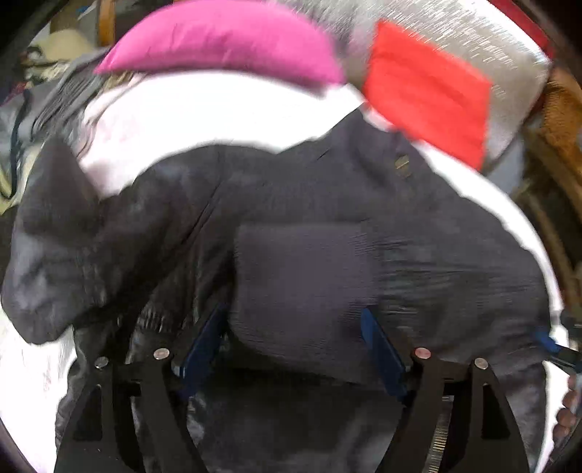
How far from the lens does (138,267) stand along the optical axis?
0.350 ft

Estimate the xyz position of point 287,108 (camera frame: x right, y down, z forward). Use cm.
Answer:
(-0.4, -17.1, 23.2)

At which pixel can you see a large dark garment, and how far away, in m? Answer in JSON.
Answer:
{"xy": [298, 204], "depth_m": 0.167}

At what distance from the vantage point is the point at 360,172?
0.197 meters

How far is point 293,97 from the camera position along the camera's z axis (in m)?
0.230

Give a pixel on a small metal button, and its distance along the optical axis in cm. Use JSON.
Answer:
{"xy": [402, 163], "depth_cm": 21.3}

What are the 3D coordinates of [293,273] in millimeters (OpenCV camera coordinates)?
(1, 12, 115)

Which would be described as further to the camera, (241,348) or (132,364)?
(241,348)

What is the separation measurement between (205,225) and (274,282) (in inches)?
2.49

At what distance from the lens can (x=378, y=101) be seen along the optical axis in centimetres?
37.3

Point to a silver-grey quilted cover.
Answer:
(455, 40)

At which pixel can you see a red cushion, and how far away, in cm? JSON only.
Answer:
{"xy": [429, 95], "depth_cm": 34.9}

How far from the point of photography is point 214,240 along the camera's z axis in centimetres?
13.4

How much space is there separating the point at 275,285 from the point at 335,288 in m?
0.031

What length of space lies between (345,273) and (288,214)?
65 millimetres

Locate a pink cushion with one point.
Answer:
(226, 40)

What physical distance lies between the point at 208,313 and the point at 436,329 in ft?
0.443

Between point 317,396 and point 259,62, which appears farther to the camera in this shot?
point 259,62

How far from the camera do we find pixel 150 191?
0.144 meters

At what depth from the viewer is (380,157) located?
0.693 feet

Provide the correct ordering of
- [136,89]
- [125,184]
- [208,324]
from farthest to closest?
[136,89]
[125,184]
[208,324]

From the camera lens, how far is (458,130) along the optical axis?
36.2 centimetres
